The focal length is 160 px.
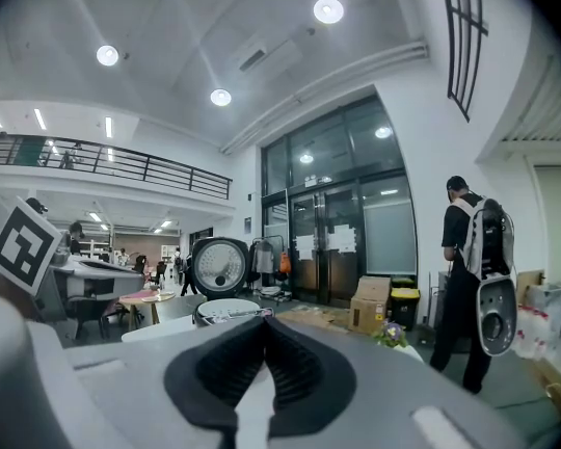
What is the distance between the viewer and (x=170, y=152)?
3.810 meters

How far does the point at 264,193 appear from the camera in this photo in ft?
15.518

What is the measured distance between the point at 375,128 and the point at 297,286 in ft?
12.962

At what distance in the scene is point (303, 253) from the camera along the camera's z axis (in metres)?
3.566

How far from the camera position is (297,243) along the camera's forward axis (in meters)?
3.716

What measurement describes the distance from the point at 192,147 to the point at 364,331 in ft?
20.279

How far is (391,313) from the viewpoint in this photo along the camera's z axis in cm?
185.5

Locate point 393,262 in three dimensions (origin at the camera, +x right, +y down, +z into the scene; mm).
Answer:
(2012, 622, 2446)

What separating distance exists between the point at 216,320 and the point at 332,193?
3363 millimetres

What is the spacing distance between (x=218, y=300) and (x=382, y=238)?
2.949 m

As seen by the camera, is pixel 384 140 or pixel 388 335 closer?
pixel 388 335

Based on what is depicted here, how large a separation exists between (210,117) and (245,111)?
3.514 ft

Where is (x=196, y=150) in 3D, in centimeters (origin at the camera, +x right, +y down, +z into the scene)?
(-263.9, -247.0, 449.6)

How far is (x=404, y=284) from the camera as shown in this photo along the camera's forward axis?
225.5 centimetres

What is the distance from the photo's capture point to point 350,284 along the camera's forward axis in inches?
111.08

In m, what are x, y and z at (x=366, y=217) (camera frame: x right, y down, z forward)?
(1.643, -0.153, 2.864)

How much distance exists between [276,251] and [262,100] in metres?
4.004

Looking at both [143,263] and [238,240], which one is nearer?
[238,240]

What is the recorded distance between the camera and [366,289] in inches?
85.78

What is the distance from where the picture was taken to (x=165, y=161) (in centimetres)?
361.3

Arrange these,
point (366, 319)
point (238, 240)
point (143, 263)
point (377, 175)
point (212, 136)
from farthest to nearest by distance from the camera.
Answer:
1. point (212, 136)
2. point (377, 175)
3. point (143, 263)
4. point (366, 319)
5. point (238, 240)

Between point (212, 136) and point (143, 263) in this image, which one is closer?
point (143, 263)

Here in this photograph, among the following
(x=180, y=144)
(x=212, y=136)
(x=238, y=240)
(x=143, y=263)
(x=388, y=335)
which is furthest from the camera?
(x=212, y=136)
